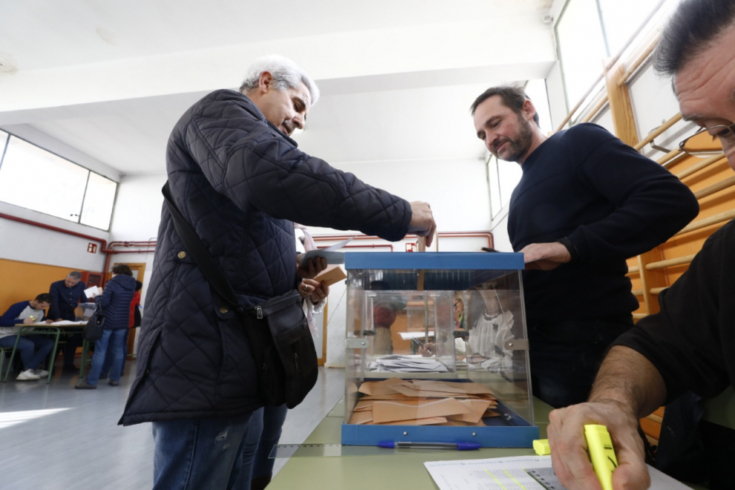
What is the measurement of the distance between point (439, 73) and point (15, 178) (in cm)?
673

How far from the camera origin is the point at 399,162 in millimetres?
6910

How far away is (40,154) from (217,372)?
25.2 ft

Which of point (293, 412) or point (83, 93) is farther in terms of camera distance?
point (83, 93)

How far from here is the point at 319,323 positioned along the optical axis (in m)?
6.98

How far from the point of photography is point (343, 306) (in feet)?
2.67

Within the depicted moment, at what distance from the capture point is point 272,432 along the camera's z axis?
1.27 meters

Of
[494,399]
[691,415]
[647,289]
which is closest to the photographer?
[691,415]

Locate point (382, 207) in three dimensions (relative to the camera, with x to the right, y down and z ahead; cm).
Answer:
(3, -8, 75)

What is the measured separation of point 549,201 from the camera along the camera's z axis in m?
1.02

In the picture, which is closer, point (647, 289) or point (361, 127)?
point (647, 289)

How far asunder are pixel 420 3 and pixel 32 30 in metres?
3.82

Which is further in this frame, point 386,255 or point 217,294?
point 217,294

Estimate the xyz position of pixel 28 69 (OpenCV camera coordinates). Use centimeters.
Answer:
(-382, -198, 408)

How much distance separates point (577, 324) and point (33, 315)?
6.94 metres

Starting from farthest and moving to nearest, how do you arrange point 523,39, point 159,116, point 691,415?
point 159,116
point 523,39
point 691,415

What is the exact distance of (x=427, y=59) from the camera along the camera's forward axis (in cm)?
337

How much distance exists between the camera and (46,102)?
156 inches

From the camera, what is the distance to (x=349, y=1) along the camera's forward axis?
320 cm

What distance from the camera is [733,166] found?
1.85 ft

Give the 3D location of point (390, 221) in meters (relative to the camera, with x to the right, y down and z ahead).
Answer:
(0.05, -0.05, 0.76)

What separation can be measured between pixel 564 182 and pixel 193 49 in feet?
13.4

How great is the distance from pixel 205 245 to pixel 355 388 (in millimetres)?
452
